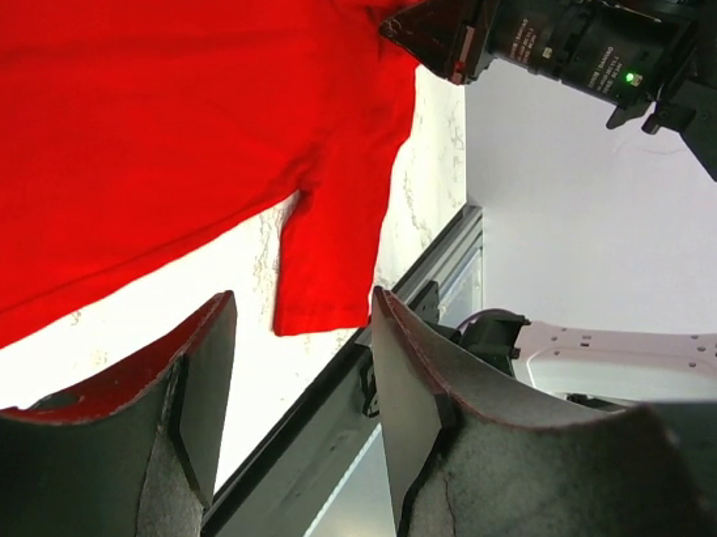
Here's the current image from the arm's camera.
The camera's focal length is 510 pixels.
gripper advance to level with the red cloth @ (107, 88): 5.9 in
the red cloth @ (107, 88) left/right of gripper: Left
